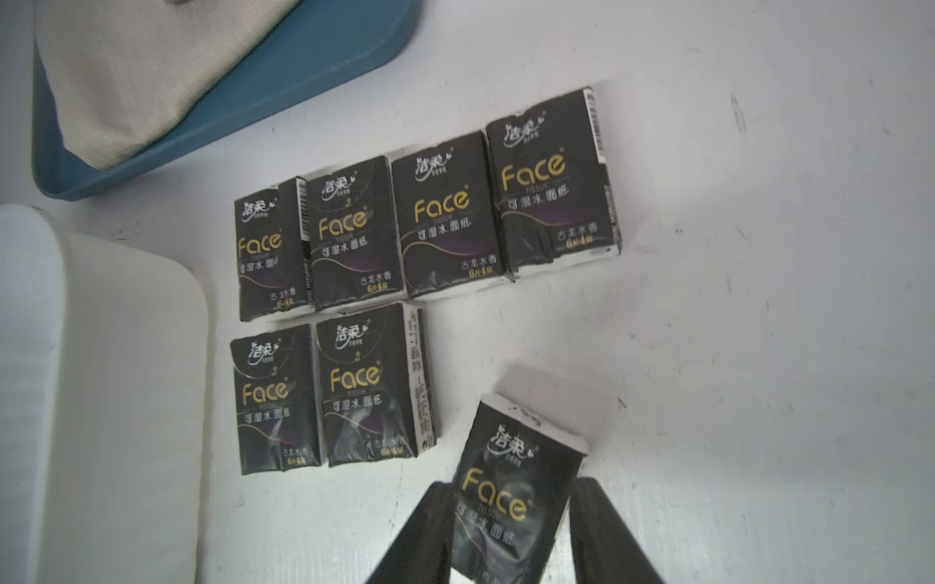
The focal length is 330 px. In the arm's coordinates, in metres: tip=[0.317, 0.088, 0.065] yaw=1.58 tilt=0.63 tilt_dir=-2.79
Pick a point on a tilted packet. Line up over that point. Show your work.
Tilted packet: pixel (526, 444)
Spot straight below the gripper: (508, 457)
Error right in the picture ~ 0.006 m
Error up in the picture ~ 0.005 m
Picture right, in the arm's axes = (cos(yaw), sin(yaw)) = (cos(1.58), sin(1.58)) = (-0.009, 1.000)
Picture up, in the arm's axes = (-sin(yaw), cos(yaw)) = (-1.000, -0.009)
Move = error right * picture right + error up * picture up = 0.006 * (-0.009, 1.000) + 0.005 * (-1.000, -0.009) = (-0.005, 0.006) m
New position = tip + move = (0.317, 0.088) + (-0.005, 0.006) = (0.312, 0.094) m
Length of the move = sqrt((-0.005)**2 + 0.006**2) = 0.008 m
Lined up before the move (within 0.02 m)? 0.008 < 0.02, so yes
